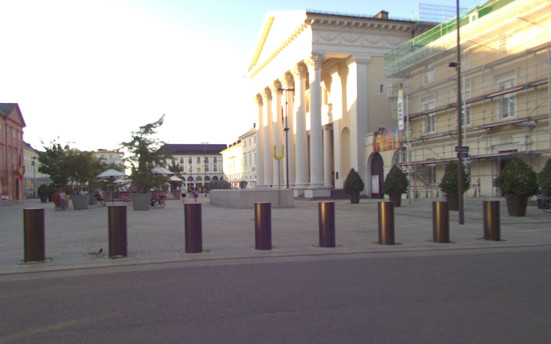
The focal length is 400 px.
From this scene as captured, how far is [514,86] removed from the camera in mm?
27153

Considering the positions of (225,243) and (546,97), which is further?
(546,97)

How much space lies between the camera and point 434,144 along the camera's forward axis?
3475 centimetres

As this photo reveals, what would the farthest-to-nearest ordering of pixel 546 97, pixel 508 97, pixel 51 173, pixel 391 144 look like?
1. pixel 391 144
2. pixel 51 173
3. pixel 508 97
4. pixel 546 97

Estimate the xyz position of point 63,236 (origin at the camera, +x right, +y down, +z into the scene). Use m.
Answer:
(-6.52, 1.93, 11.71)

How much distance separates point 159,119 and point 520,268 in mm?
22409

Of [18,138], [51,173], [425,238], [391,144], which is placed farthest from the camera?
[18,138]

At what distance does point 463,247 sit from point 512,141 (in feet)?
73.0

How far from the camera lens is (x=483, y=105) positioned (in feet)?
100

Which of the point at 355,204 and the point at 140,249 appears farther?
the point at 355,204

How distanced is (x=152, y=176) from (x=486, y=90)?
923 inches

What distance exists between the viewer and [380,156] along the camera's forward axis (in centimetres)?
4246

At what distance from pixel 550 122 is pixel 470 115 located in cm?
593

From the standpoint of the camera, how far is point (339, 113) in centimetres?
4851

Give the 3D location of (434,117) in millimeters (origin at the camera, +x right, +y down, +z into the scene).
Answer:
(12859, -4269, 34856)

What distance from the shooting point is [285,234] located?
11932mm

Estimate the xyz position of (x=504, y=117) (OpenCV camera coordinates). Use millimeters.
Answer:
(15209, -3507, 29191)

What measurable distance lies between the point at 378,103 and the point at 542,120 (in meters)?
20.7

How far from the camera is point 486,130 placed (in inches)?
1163

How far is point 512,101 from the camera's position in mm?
28662

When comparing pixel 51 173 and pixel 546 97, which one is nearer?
pixel 546 97

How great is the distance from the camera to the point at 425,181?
33.5 meters

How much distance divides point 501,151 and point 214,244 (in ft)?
84.7
